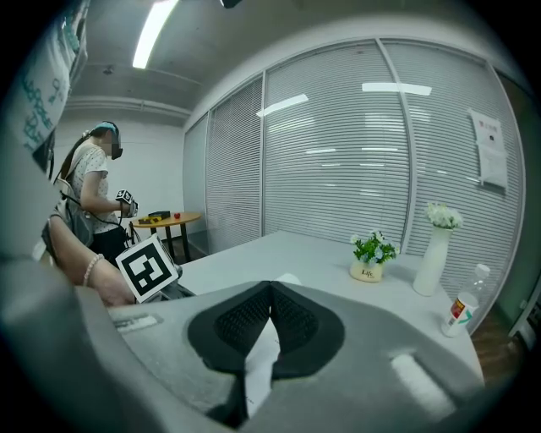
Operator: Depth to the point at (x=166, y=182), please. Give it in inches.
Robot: 86.3
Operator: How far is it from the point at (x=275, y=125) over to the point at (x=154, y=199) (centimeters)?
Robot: 266.9
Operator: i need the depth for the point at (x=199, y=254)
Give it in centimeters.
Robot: 215.5
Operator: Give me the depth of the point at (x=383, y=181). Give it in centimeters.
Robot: 62.1
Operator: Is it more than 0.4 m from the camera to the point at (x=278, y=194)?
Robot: Yes.
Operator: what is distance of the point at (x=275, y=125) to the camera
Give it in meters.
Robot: 0.999
